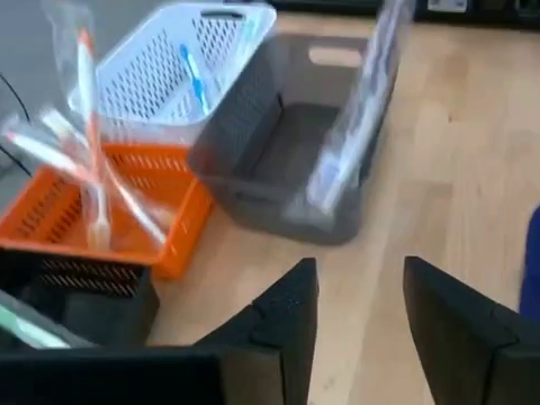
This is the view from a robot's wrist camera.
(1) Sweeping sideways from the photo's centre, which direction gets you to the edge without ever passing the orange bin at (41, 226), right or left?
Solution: Right
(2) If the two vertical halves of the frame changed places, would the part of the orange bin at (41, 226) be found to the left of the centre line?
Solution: No
